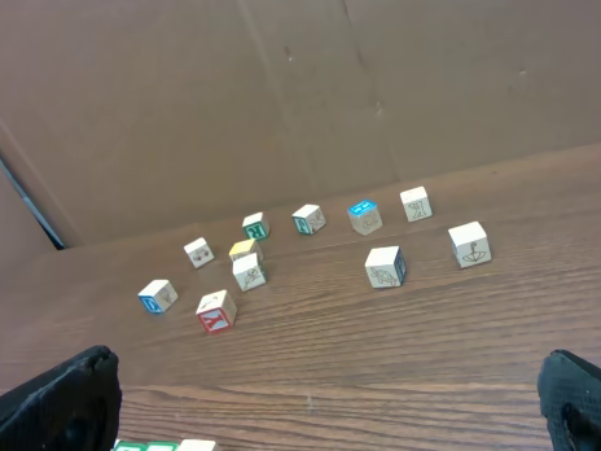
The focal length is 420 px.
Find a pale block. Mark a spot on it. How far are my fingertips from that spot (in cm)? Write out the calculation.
Where the fingertips would meet: pixel (338, 370), depth ≈ 9.5 cm
Pale block: pixel (468, 236), depth ≈ 39.6 cm
Ahead = object depth - fingertip depth = 39.6 - 9.5 = 30.1 cm
Right of the fingertips ≈ 12.1 cm
Down from the fingertips ≈ -1.6 cm
Total distance = sqrt(ahead^2 + right^2 + down^2) = sqrt(30.1^2 + 12.1^2 + (-1.6)^2) = 32.5 cm
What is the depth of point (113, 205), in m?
0.86
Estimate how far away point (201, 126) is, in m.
0.70
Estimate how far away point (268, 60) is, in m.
0.60
